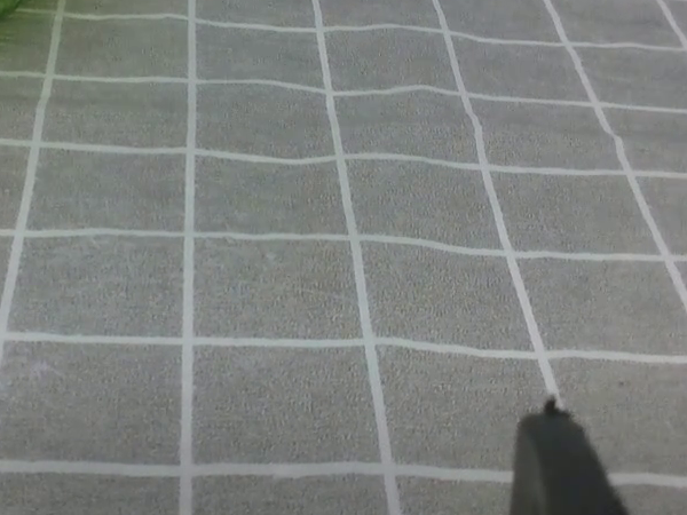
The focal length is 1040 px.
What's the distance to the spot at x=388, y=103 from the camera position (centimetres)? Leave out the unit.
35.7
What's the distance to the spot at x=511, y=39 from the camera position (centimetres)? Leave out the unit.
39.8
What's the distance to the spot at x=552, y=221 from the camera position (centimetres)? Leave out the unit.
32.4
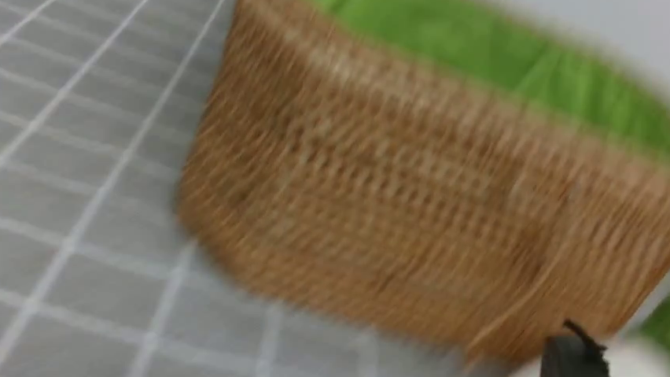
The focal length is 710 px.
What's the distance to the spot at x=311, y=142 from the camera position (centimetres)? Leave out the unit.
30.3
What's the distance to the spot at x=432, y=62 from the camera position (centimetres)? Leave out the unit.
43.6
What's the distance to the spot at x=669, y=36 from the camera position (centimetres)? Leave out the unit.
74.2
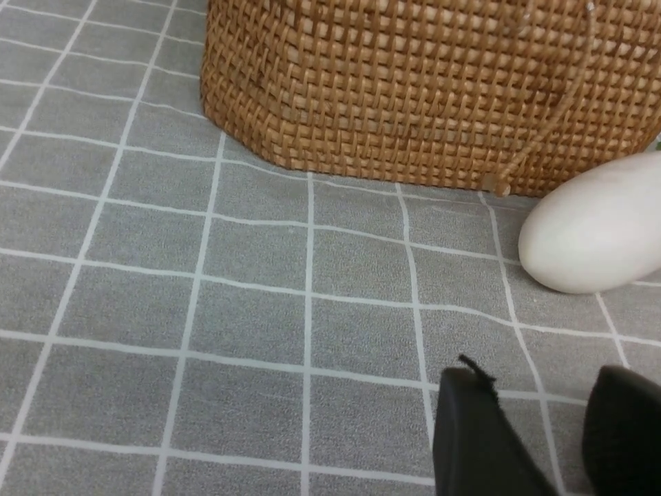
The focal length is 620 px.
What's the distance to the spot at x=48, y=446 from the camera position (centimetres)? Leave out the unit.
19.7
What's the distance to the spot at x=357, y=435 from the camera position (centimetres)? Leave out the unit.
22.9
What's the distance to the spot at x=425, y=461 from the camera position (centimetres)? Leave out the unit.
22.8
